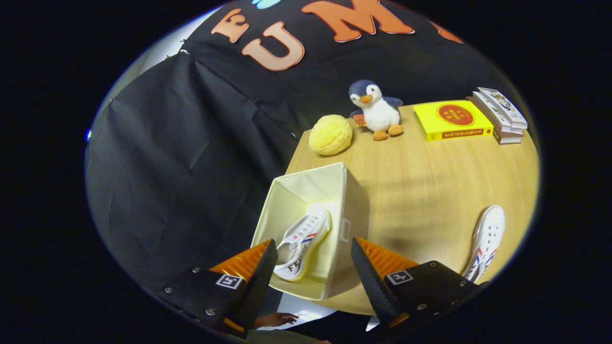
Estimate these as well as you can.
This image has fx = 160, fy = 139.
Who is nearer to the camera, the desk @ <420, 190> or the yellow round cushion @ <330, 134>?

The desk

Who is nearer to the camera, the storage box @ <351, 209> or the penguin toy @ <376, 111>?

The storage box

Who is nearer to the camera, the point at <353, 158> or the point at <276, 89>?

The point at <353, 158>

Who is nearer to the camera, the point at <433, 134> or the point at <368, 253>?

The point at <368, 253>

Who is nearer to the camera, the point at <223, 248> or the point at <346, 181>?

The point at <346, 181>

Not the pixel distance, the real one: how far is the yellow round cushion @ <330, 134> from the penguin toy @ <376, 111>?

17.1cm

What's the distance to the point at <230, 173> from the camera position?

80.6cm

